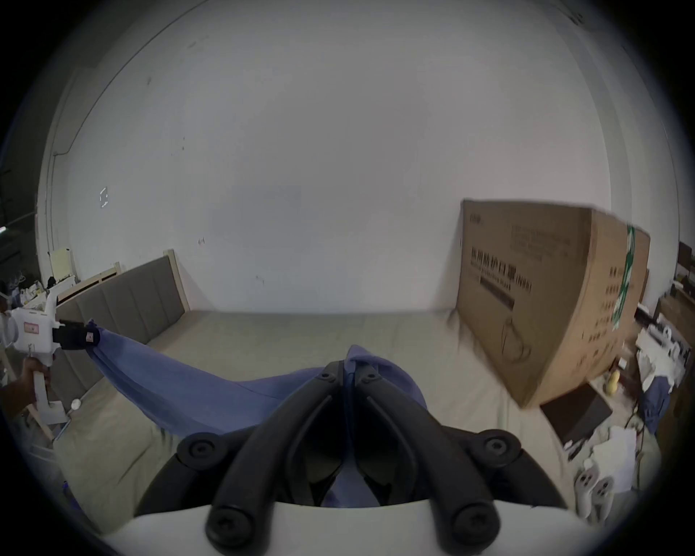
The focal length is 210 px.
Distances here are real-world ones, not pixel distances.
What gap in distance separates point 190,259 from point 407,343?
1164 millimetres

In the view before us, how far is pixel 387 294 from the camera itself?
0.893 meters

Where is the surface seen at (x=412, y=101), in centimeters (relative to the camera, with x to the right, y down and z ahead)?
(26.6, -71.7, 60.6)

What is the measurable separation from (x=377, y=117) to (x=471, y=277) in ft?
2.427

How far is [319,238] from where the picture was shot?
839mm

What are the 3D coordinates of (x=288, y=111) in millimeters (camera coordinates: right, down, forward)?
(-249, -710, 663)

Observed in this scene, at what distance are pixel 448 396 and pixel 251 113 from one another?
127.9 centimetres

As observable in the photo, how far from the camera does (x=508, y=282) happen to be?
47.2 centimetres

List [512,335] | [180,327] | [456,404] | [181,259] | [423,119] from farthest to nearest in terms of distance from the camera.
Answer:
[181,259] > [180,327] > [423,119] > [512,335] > [456,404]

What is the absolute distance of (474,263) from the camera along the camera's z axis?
0.690 meters

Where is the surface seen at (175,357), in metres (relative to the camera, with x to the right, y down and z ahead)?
(-0.683, 0.312, 0.589)

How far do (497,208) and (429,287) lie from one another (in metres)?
0.457

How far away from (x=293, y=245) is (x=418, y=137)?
69.2 cm

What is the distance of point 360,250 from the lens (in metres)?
0.840

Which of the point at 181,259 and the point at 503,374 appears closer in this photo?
the point at 503,374

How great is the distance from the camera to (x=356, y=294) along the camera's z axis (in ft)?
2.968

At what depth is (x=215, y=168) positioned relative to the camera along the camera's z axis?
30.13 inches

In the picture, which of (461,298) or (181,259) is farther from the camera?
(181,259)

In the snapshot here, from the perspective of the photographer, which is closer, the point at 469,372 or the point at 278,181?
the point at 469,372

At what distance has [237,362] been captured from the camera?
598mm

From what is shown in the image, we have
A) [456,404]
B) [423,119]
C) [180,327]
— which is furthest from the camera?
[180,327]

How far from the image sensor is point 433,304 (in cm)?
89.0

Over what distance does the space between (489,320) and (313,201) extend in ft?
2.594
